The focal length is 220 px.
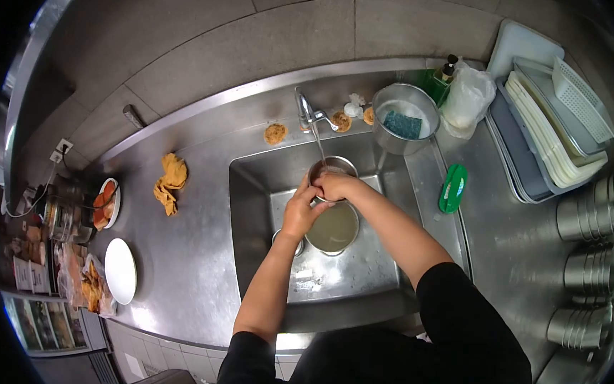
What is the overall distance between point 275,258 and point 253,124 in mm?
431

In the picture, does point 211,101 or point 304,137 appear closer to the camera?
point 211,101

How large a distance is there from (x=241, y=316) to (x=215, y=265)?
0.261m

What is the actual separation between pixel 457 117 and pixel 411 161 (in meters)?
0.192

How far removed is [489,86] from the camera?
38.2 centimetres

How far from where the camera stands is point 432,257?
0.322 m

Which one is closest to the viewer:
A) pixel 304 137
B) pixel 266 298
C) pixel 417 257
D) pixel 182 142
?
pixel 417 257

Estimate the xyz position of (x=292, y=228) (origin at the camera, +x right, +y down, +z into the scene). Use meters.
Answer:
(-0.032, 0.079, 0.473)

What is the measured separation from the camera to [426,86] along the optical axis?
52.7cm

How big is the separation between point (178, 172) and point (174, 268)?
31.2 centimetres

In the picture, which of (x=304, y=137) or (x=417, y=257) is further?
(x=304, y=137)

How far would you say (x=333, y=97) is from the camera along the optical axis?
24.83 inches

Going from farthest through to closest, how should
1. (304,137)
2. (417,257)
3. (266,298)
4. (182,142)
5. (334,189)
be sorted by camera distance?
(182,142)
(304,137)
(334,189)
(266,298)
(417,257)

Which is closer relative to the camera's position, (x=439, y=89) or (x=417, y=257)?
(x=417, y=257)

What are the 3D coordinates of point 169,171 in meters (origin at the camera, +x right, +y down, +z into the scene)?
(-0.461, -0.067, 0.627)

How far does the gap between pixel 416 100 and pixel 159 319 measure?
109.4 centimetres

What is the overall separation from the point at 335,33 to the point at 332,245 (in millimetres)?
1660

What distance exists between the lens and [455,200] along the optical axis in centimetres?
45.2

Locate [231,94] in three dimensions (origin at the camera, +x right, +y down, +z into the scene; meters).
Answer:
(-0.203, -0.257, 0.517)

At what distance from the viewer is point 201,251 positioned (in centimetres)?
57.9

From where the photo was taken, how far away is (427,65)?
0.465 metres

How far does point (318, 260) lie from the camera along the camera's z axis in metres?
0.865

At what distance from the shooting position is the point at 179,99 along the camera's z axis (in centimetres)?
50.9
